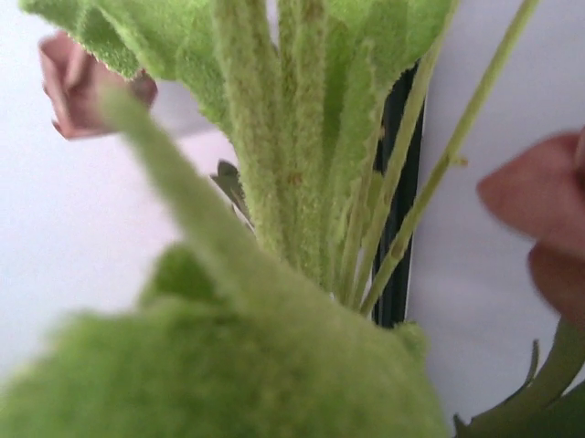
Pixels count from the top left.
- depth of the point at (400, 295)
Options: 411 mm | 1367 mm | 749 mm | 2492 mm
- 411 mm
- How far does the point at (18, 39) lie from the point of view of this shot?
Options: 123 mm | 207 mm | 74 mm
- 207 mm
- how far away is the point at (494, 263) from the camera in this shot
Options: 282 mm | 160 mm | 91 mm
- 282 mm
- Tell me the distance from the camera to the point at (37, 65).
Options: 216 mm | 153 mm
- 216 mm
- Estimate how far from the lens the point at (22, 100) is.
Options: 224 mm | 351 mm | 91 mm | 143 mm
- 224 mm
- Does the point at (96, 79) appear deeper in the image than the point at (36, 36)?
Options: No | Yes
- No
